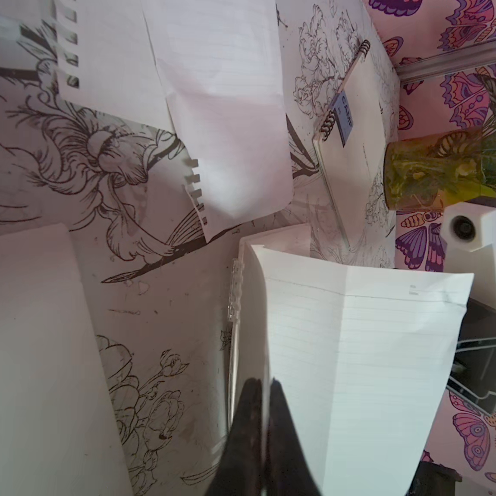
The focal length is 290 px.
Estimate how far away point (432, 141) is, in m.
0.576
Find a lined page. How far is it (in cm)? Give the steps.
Location: (403, 308)
Endpoints: (336, 376), (443, 389)
Size in pixels = sqrt((443 - 336)^2 + (389 - 376)^2) = 108 px
Real size ≈ 7.5 cm
Depth = focal length * real size / size in pixels = 290 * 7.5 / 108 = 20.1 cm
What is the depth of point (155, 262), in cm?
17.4
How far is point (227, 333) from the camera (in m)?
0.227
